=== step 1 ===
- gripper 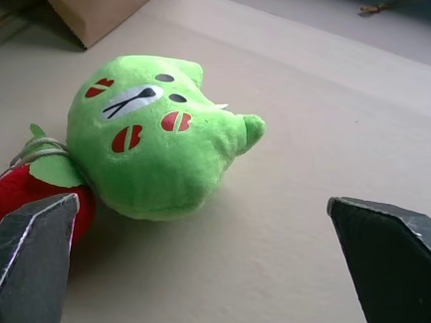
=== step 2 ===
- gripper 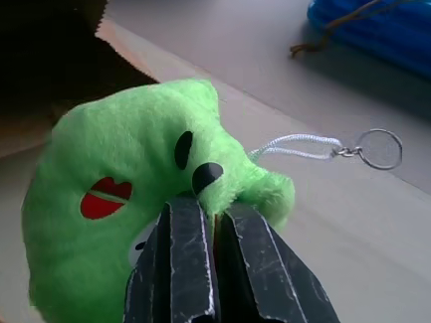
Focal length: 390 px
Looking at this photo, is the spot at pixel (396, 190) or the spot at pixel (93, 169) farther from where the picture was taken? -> That would be the spot at pixel (396, 190).
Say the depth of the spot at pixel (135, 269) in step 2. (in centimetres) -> Somewhere near 6.9cm.
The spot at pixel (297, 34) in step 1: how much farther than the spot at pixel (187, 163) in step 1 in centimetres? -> 13.4cm behind.
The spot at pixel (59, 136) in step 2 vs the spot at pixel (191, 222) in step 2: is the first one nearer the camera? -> no
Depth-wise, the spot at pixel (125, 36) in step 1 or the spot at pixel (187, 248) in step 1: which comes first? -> The spot at pixel (187, 248) in step 1 is closer.
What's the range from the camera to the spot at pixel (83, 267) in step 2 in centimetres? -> It's 10.0cm away.
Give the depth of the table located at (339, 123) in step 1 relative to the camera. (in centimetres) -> About 24.9cm from the camera.
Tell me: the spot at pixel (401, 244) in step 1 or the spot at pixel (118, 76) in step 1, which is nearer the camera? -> the spot at pixel (401, 244) in step 1
